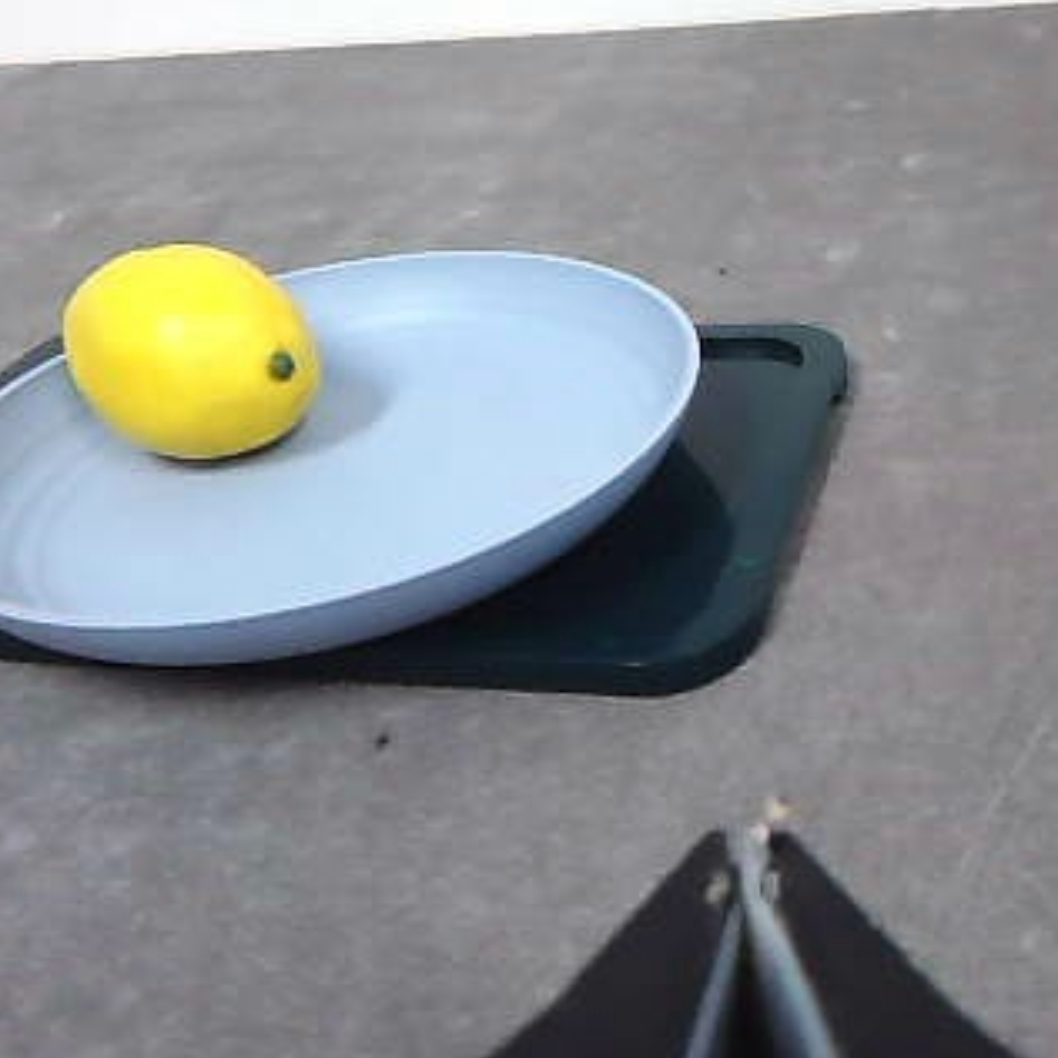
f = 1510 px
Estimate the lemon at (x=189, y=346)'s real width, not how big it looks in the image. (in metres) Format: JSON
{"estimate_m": 0.063}

